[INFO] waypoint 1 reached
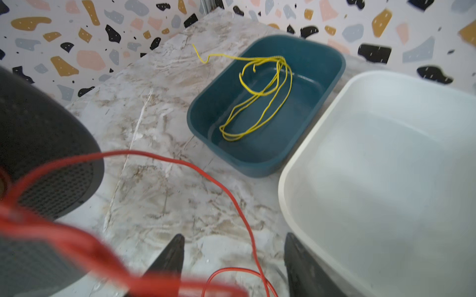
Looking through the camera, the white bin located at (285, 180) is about 18.2 centimeters away.
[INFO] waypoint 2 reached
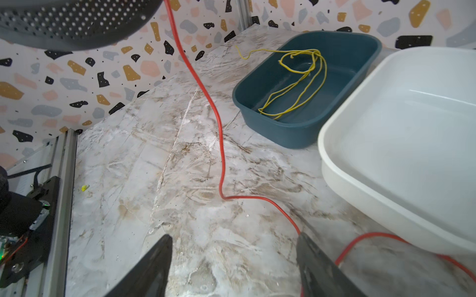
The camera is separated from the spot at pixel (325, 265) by 7.0 centimeters.
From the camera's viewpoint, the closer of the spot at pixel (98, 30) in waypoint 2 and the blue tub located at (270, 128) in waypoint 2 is the spot at pixel (98, 30) in waypoint 2.
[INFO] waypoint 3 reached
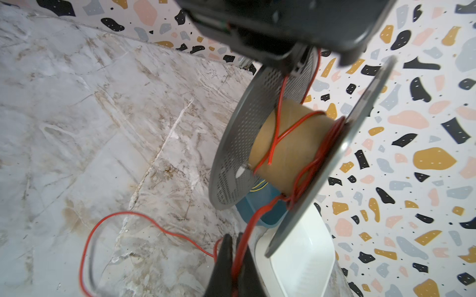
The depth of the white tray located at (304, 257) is 46.7 centimeters.
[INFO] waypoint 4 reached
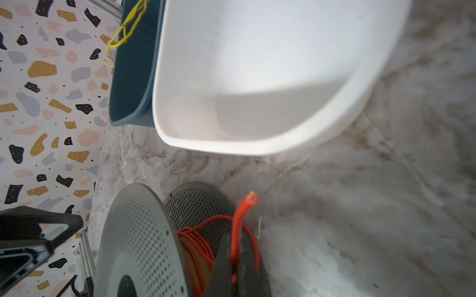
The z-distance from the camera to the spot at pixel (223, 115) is 17.7 centimeters.
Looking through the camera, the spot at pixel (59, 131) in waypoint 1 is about 10.5 centimeters away.
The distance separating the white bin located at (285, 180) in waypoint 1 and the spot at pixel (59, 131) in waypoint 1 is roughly 18.8 centimeters.
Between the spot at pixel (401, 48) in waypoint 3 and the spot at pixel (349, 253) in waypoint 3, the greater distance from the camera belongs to the spot at pixel (349, 253) in waypoint 3.
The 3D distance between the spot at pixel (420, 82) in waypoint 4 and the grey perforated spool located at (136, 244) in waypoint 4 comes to 21.0 centimeters.
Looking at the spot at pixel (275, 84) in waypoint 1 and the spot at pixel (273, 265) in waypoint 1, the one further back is the spot at pixel (275, 84) in waypoint 1.
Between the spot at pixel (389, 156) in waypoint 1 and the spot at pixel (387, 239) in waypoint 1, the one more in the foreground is the spot at pixel (387, 239) in waypoint 1.
